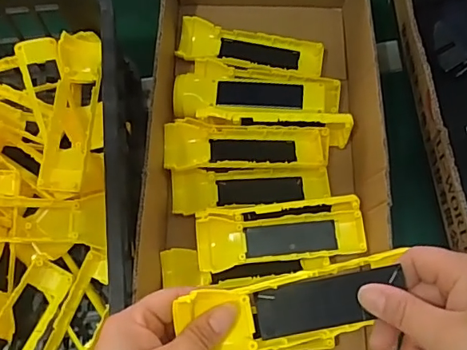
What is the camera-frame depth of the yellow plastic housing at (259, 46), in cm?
57.0
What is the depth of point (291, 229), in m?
0.472
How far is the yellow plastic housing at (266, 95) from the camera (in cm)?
54.1
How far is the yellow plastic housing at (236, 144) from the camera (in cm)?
51.9
